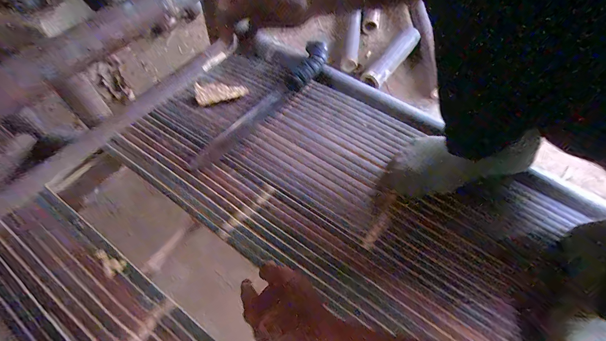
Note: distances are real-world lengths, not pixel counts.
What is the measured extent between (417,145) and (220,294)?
1.929 ft

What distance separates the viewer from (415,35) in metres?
1.167

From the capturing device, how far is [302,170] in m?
0.506

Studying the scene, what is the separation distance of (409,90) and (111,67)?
1.099m

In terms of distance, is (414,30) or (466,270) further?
(414,30)

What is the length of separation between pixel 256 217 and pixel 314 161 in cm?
14.0

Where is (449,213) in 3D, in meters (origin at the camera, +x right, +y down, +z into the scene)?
(0.228, 0.068, 0.464)

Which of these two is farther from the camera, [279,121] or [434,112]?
[434,112]

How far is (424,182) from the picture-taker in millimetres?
483

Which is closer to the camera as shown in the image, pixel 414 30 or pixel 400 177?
pixel 400 177

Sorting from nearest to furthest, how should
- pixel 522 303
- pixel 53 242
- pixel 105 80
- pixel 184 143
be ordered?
pixel 522 303 → pixel 53 242 → pixel 184 143 → pixel 105 80

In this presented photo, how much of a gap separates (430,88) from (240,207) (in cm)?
99.2

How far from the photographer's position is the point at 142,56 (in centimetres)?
105.9

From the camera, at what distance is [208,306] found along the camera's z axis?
733mm

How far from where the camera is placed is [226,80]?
601mm

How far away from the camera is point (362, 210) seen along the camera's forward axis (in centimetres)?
46.3

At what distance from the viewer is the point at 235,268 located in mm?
776

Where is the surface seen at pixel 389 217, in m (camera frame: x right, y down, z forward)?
(0.133, 0.072, 0.460)

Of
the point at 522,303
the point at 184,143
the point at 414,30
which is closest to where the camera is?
the point at 522,303

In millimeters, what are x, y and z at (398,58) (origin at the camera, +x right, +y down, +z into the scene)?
(359, -421, 1122)

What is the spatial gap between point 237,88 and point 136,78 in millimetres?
768

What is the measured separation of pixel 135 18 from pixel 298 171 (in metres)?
0.406

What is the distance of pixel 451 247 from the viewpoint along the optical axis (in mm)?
440
